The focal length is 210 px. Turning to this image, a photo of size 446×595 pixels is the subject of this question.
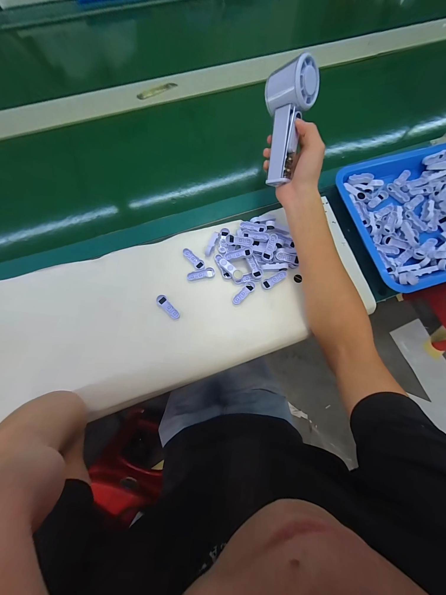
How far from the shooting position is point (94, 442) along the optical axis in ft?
2.617

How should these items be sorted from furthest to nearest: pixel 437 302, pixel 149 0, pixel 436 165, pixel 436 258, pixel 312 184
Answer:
pixel 437 302 > pixel 149 0 > pixel 436 165 > pixel 436 258 > pixel 312 184

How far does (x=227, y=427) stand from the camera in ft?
1.469

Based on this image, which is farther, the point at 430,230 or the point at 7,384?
the point at 430,230

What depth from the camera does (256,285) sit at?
1.216 feet

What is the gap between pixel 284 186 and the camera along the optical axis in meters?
0.332

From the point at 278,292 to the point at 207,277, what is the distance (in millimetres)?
131

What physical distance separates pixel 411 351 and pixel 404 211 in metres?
0.998

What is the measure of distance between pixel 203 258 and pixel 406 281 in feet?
1.124

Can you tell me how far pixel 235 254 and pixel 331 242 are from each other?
151 mm

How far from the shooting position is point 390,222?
391mm

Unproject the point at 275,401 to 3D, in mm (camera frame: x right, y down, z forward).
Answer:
(122, 242, 481)

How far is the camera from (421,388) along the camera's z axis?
1036mm

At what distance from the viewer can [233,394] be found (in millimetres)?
518

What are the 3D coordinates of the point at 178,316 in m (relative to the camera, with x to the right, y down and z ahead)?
(-0.076, 0.033, 0.352)

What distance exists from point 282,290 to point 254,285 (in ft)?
0.172

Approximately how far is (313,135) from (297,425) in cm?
112.3

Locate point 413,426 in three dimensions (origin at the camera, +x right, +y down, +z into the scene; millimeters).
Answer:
(185, 125, 201)

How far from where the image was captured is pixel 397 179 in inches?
16.67

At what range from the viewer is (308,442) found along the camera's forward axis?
0.970m

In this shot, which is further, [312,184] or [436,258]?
[436,258]

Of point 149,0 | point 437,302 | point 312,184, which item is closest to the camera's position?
point 312,184

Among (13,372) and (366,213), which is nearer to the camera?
(13,372)
